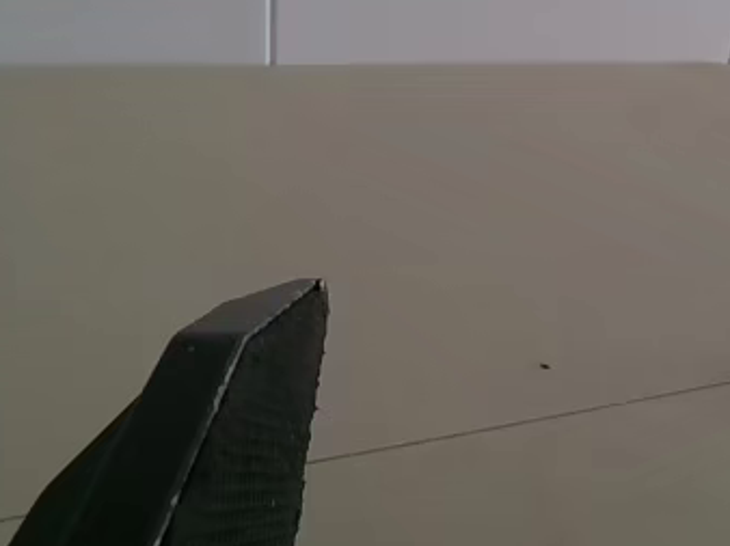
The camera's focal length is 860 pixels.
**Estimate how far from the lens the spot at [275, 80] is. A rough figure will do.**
0.54 m

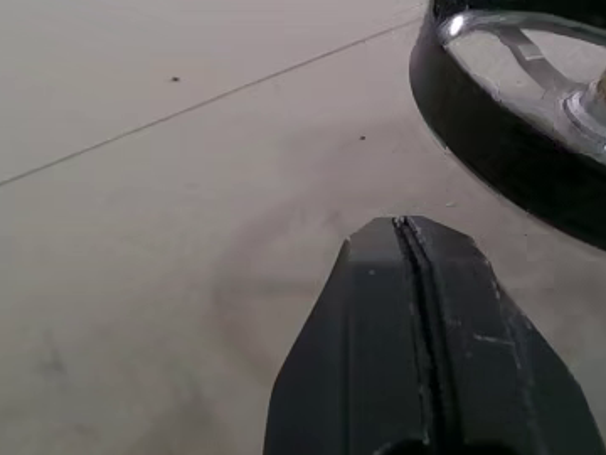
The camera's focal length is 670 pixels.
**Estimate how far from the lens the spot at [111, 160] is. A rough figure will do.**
0.24 m

